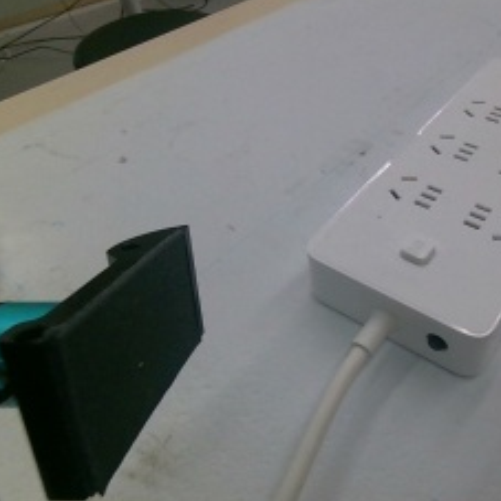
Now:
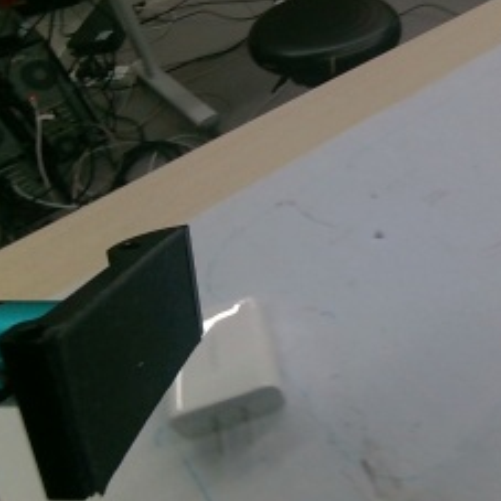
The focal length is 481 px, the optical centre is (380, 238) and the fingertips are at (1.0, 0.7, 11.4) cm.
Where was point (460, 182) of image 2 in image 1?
[208, 114]
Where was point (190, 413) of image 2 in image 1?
out of view
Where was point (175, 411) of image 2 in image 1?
out of view
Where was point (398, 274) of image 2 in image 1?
[134, 186]
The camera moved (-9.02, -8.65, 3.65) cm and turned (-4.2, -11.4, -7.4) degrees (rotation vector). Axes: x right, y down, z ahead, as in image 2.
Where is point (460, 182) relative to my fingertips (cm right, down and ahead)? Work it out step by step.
Same point in image 1: (208, 114)
Lens distortion: small
With the camera's turn undone = (208, 114) rotated by (4.2, 11.4, 7.4) degrees = (326, 68)
Shift in x = 326 - 460 = -134 px
Pixels from centre = 326 - 380 = -54 px
Depth = (focal length × move right - pixels from centre × move ahead) / shift = (481 × (-9.02) - (-54) × 3.65) / (-134) = (-4338.62 - (-197.1)) / (-134) = -4141.52 / (-134) = 30.9 cm
Right of the camera = (x - centre x) × depth / focal length = (460 - 380) × 30.9 / 481 = 5.1 cm
Down from the camera = (y - centre y) × depth / focal length = (182 - 238) × 30.9 / 481 = -3.6 cm
From the fingertips = (right, down, depth) - fingertips = (5.1, -3.6, 30.9) - (1.0, 0.7, 11.4) = (4.1, -4.3, 19.5) cm
Between the fingers? no
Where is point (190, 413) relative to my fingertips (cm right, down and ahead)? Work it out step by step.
Same point in image 1: out of view, so can't triangulate
Estimated depth ≈ 19.6 cm
Right of the camera = (x - centre x) × depth / focal length = (190 - 380) × 19.6 / 481 = -7.7 cm
Down from the camera = (y - centre y) × depth / focal length = (413 - 238) × 19.6 / 481 = 7.1 cm
From the fingertips = (right, down, depth) - fingertips = (-7.7, 7.1, 19.6) - (1.0, 0.7, 11.4) = (-8.7, 6.4, 8.2) cm
Between the fingers? no
